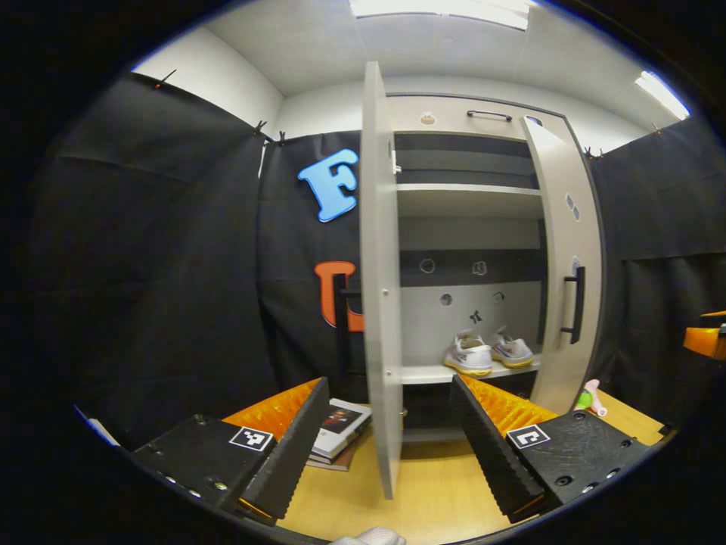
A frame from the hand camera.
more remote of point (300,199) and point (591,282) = point (300,199)
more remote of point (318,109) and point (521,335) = point (318,109)
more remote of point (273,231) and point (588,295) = point (273,231)
